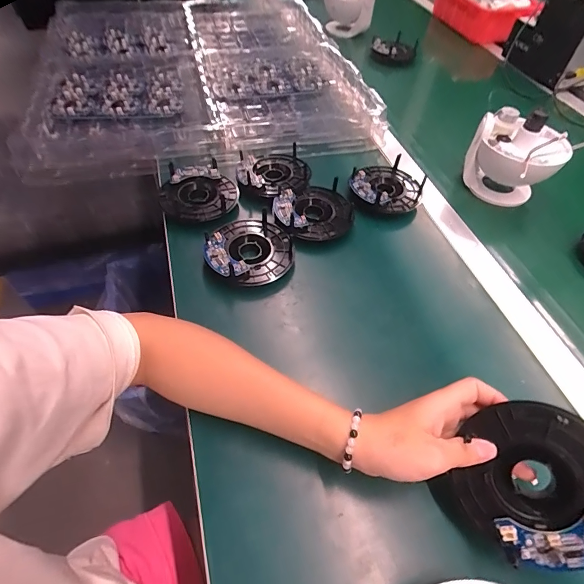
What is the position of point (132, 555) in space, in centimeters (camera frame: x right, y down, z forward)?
(-18.6, 30.9, 42.6)

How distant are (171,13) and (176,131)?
518 mm

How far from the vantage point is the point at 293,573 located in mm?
258

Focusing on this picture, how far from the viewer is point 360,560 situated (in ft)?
0.87

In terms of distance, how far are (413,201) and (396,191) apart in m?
0.03

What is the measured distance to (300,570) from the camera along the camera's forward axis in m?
0.26

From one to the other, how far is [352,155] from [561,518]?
1.733 ft

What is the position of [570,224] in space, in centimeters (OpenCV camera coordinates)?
(43.9, -10.6, 58.1)

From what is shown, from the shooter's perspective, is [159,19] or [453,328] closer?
[453,328]

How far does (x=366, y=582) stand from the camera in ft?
0.84

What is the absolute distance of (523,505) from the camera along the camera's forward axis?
249 millimetres

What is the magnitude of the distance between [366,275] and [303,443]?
21.9cm

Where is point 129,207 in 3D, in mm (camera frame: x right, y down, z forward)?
(-413, -216, 944)

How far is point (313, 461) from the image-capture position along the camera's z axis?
30.0 centimetres

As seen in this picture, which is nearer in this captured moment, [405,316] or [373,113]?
[405,316]

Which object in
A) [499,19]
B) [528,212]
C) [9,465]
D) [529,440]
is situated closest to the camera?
[9,465]

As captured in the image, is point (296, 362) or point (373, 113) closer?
point (296, 362)

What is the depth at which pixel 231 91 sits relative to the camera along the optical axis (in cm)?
62.9

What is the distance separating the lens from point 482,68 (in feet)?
3.94

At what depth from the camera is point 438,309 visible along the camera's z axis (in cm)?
41.3

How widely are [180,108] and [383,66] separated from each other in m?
0.54

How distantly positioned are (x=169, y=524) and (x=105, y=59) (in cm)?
77.0

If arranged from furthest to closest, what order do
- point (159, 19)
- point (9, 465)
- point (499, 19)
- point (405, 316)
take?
1. point (499, 19)
2. point (159, 19)
3. point (405, 316)
4. point (9, 465)
